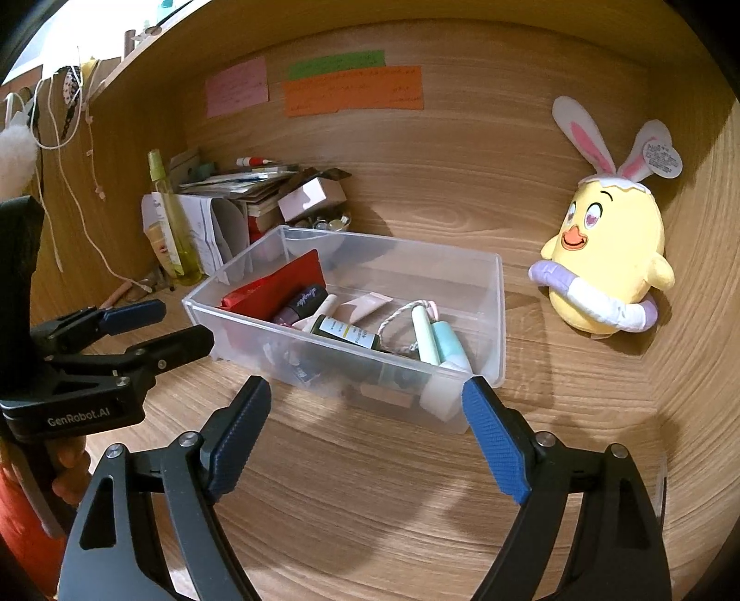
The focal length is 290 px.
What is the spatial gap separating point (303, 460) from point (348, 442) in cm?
3.7

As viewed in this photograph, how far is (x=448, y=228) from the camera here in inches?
15.30

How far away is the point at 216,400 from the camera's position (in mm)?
229

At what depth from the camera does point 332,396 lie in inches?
8.82

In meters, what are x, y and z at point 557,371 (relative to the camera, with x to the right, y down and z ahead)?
(0.188, 0.062, 0.229)

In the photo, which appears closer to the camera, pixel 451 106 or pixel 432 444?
pixel 432 444

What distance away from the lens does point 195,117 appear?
0.395 meters

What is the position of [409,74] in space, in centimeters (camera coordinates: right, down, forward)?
(5.6, -30.0, 27.4)

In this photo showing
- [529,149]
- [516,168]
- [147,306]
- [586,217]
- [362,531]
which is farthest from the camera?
[516,168]

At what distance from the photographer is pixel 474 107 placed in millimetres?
274

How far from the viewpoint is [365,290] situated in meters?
0.343

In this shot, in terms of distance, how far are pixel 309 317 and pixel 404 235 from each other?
214mm

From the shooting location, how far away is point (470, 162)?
12.70 inches

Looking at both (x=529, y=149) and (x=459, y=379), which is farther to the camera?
(x=529, y=149)

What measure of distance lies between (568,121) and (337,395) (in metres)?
0.391

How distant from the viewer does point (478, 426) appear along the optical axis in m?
0.097
